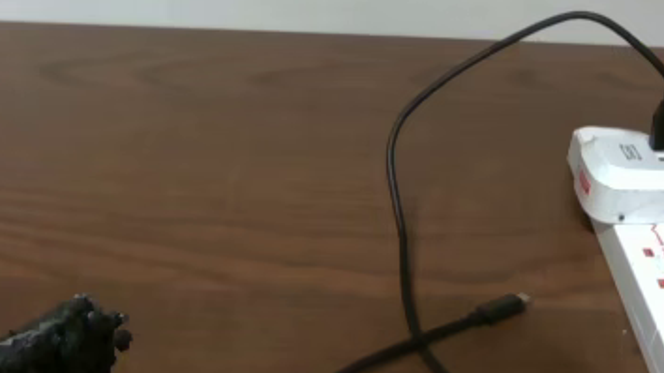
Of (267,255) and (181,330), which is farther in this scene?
(267,255)

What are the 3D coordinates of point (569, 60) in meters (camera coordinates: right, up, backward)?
(0.221, 0.117, -0.540)

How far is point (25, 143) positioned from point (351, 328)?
0.290 metres

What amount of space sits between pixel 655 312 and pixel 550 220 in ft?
0.330

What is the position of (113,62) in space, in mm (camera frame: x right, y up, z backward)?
(-194, 112, -558)

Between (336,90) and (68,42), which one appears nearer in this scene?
(336,90)

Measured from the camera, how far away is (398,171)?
16.18 inches

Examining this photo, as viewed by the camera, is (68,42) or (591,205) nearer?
(591,205)

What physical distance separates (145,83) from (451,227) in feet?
0.982

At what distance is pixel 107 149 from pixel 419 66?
0.870 ft

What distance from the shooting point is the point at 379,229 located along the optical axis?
1.195 feet

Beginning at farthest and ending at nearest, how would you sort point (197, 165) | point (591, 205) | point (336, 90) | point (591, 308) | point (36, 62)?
point (36, 62) > point (336, 90) > point (197, 165) > point (591, 205) > point (591, 308)

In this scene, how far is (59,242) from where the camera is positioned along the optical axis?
1.211 ft

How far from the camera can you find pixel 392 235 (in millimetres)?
361

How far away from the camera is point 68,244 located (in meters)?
0.367

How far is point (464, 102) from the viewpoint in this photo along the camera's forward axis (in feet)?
1.586

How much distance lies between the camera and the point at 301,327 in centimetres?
31.0

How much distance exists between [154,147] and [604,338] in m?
0.317

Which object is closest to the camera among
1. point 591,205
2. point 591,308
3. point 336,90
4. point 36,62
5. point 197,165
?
point 591,308

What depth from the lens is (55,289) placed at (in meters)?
0.339

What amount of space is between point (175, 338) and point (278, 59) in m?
0.310

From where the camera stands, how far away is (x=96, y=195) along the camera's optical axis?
1.317 feet

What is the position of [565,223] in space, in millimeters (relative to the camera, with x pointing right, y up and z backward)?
(142, -23, -360)
